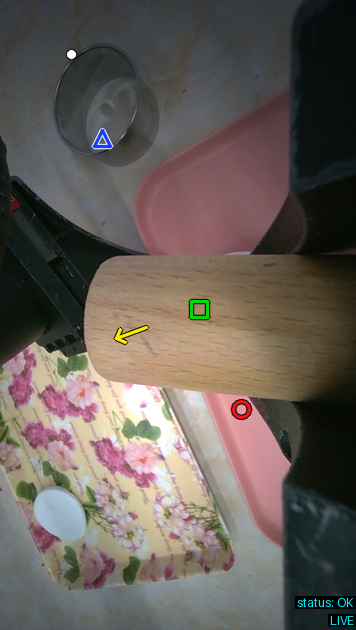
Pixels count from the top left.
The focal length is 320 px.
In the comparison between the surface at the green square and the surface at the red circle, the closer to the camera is the surface at the green square.
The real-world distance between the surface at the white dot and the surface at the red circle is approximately 31.5 cm.
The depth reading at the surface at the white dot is 25.7 cm.
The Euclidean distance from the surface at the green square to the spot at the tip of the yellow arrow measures 2.2 cm.
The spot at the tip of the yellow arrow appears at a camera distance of 8.0 cm.
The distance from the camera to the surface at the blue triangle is 25.8 cm.
